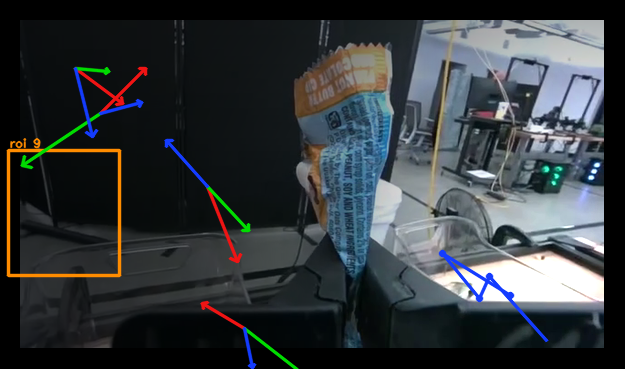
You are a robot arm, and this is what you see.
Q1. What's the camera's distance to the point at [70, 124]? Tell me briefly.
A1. 1.86 meters from the camera.

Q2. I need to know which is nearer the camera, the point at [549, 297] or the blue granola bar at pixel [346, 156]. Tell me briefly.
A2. The blue granola bar at pixel [346, 156], I think.

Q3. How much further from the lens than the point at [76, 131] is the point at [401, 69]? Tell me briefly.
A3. 0.42 meters farther.

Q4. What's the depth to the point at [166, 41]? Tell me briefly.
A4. 1.75 meters.

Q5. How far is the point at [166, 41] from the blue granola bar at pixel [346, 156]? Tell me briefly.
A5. I'd say 2.08 meters.

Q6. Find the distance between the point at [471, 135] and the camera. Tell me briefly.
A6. Maybe 4.17 meters.

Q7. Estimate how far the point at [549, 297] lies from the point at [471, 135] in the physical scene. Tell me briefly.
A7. Roughly 4.22 meters.

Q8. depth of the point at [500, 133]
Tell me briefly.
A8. It's 4.11 meters away.

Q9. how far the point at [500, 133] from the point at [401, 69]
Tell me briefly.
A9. Best guess: 2.65 meters.

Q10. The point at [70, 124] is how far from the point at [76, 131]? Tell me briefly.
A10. Approximately 0.05 meters.

